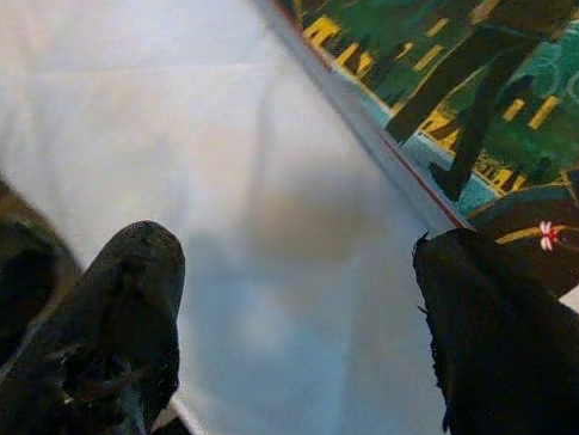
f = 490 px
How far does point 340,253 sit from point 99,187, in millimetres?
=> 88 mm
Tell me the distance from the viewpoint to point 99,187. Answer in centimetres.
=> 16.7 cm
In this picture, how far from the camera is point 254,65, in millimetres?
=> 147 mm
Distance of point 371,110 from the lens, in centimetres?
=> 12.5 cm
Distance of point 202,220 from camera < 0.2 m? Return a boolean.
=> True
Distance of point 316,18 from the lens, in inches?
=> 5.1 in
